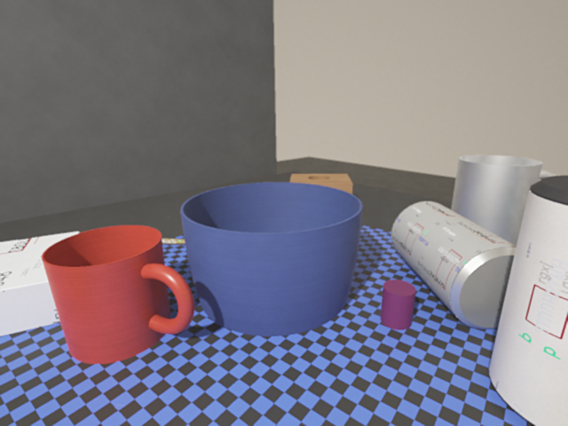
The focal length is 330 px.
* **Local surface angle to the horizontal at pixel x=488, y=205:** 90°
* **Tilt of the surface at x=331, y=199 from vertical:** 1°
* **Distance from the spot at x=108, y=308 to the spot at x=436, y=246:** 23.9 cm
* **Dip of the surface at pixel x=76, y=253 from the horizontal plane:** 89°
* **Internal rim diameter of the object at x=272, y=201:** 14.4 cm
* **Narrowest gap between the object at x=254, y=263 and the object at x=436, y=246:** 5.1 cm
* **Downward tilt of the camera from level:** 18°
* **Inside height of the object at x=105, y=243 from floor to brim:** 6.8 cm
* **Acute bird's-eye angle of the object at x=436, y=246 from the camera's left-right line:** 87°
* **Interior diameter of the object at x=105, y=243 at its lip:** 7.0 cm
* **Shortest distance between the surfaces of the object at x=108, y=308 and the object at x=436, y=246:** 17.6 cm
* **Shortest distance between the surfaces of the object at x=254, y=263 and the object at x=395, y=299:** 2.4 cm
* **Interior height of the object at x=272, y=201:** 7.7 cm
